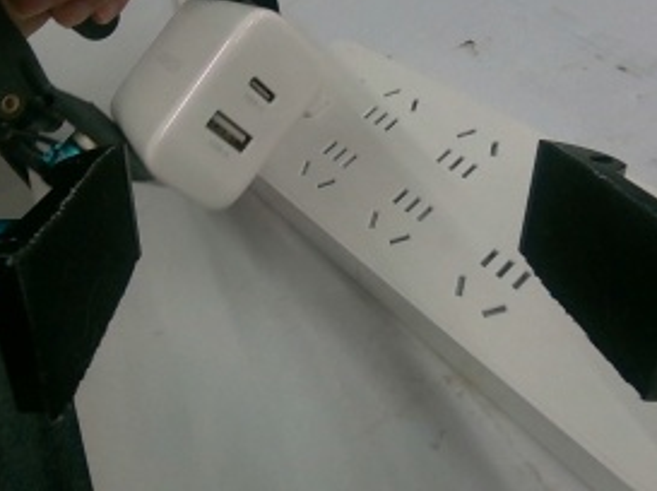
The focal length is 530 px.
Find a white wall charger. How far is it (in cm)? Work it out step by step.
Location: (229, 75)
Edge pixels: (145, 160), (293, 26)
Size in the image = √((293 − 145)² + (160 − 26)²) = 200 px
True size ≈ 4.7 cm
Depth = focal length × true size / size in the image = 530 × 4.7 / 200 = 12.5 cm
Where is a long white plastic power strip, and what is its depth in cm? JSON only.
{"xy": [395, 172], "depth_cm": 21.3}
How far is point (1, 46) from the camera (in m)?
0.142
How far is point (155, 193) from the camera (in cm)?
29.0
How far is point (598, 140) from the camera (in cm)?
22.6
